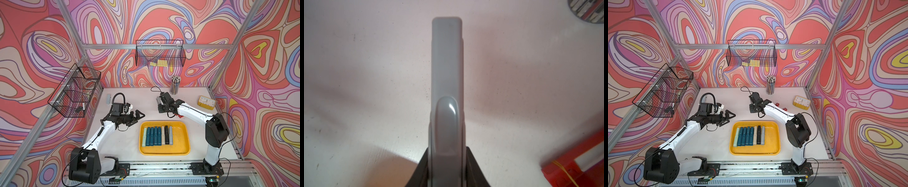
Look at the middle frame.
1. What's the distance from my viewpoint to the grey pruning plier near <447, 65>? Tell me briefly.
The grey pruning plier near <447, 65> is at a depth of 7.7 centimetres.
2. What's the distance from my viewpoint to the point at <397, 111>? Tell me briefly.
The point at <397, 111> is at a depth of 19.9 centimetres.
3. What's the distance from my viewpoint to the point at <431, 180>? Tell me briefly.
The point at <431, 180> is at a depth of 7.5 centimetres.
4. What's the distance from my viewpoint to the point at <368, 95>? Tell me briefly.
The point at <368, 95> is at a depth of 21.0 centimetres.
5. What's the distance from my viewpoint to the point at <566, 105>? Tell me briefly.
The point at <566, 105> is at a depth of 16.8 centimetres.
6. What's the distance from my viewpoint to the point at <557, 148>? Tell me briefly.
The point at <557, 148> is at a depth of 16.1 centimetres.
